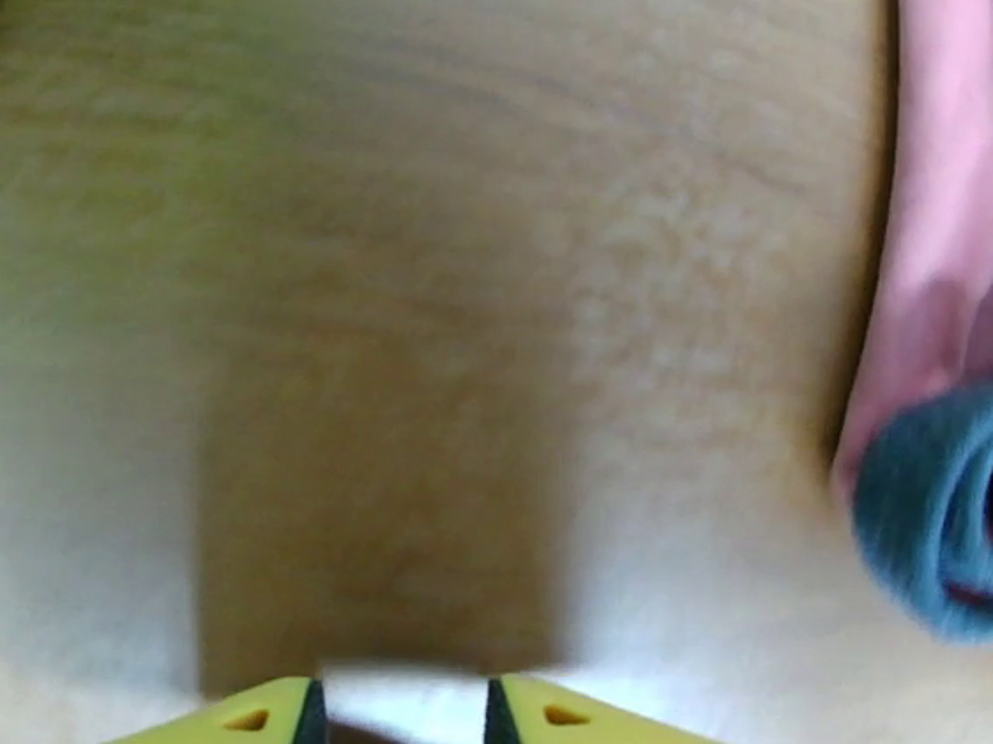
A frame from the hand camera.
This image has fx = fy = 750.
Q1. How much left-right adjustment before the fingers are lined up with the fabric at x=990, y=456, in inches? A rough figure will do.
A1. 3 right

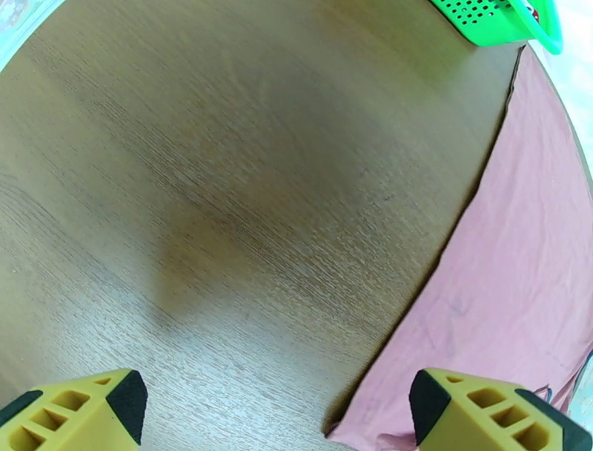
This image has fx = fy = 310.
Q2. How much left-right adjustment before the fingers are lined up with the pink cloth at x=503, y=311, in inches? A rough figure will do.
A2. 8 right

